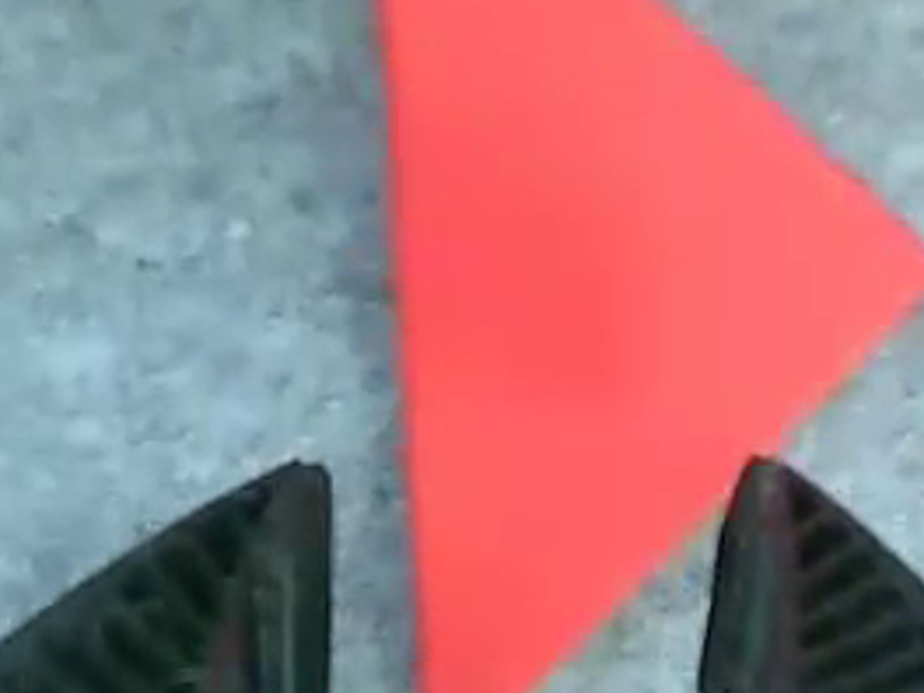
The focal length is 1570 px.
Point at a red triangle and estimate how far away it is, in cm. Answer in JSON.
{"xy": [642, 274], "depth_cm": 14.7}
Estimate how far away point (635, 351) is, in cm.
14.8
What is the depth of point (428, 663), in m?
0.154
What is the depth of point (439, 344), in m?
0.150
